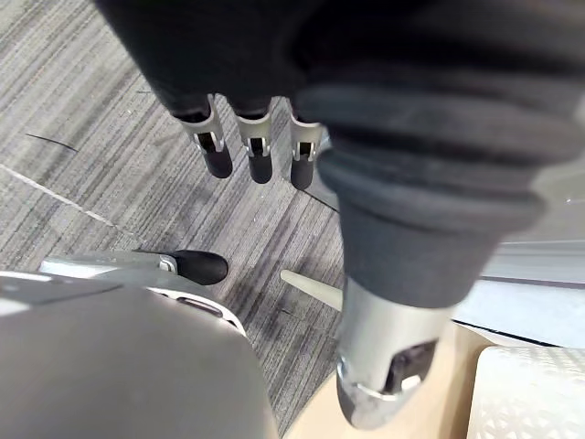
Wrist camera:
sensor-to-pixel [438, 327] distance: 0.063 m.
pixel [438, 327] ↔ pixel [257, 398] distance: 0.089 m.
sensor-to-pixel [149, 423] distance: 0.077 m.
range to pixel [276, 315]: 0.619 m.
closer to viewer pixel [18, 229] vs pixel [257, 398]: Pixel [257, 398].
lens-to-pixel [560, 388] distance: 0.196 m.
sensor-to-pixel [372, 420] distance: 0.092 m.
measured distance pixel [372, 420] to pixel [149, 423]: 0.068 m.
